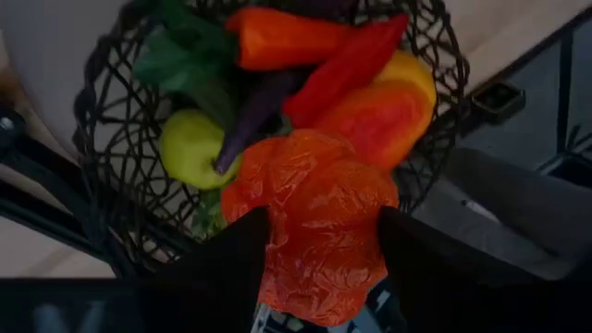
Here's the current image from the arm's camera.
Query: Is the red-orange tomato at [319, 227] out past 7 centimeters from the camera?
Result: yes
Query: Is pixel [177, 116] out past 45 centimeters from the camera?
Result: no
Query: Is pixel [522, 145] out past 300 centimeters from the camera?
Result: no
